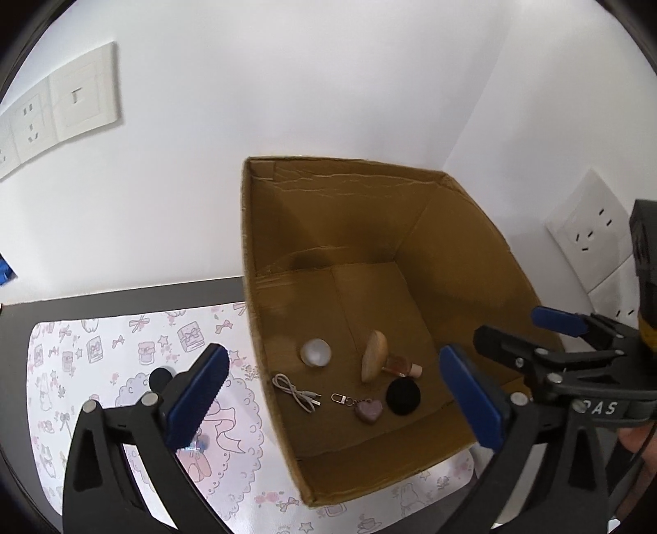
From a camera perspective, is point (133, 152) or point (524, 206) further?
point (524, 206)

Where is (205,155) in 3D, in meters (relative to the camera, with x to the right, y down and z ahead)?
(-0.127, -0.116, 0.207)

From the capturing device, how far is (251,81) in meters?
0.162

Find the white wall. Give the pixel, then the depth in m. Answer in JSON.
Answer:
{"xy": [287, 82], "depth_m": 0.173}

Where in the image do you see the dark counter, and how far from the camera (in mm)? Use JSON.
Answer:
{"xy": [123, 300], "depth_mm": 307}

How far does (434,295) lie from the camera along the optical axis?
36.6 centimetres

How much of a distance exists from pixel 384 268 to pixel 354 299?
3.51 inches

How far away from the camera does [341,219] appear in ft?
1.088

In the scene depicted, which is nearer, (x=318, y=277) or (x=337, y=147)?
(x=337, y=147)

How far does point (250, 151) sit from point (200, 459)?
0.364 m

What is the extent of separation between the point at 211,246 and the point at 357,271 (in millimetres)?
233

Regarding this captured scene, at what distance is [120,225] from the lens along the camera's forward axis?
8.95 inches

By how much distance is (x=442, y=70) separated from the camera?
0.604ft

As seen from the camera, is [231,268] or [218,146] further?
[231,268]

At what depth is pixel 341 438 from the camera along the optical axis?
272mm

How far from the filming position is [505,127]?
0.208 m

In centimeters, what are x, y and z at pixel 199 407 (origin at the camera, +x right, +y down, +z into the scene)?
(-5.1, 5.1, 7.5)

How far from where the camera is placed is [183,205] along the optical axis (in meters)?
0.246

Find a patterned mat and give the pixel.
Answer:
(102,361)

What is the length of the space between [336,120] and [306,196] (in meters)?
0.096
